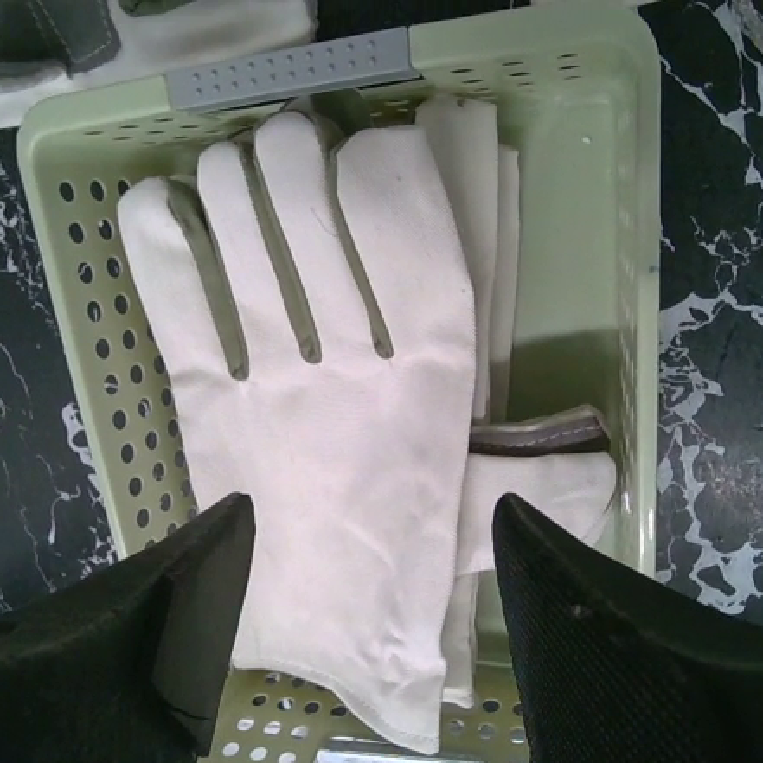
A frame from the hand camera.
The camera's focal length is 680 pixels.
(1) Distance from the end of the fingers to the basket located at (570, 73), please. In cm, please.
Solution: 15.1 centimeters
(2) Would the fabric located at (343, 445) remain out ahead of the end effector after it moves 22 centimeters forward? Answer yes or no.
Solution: no
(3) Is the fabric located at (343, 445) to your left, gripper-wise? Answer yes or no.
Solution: yes
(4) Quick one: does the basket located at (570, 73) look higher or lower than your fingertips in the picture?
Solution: higher
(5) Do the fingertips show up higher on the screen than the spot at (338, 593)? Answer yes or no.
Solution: yes
